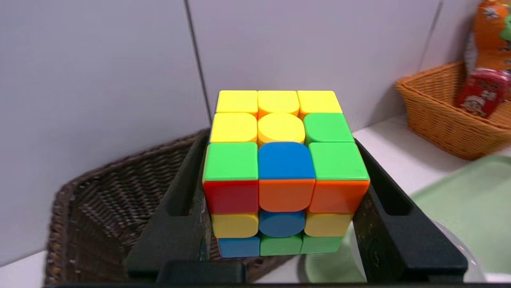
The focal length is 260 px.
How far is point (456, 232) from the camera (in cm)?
31.3
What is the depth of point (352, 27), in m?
0.356
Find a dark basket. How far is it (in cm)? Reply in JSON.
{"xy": [105, 203], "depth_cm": 30.4}
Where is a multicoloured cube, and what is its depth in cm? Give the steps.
Location: (286, 177)
Opposite edges: (203, 173), (367, 173)
Apparent size = 367 - 203 = 164 px
Actual size ≈ 5.8 cm
Depth = focal length × actual size / apparent size = 260 × 5.8 / 164 = 9.2 cm
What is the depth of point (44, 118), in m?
0.259
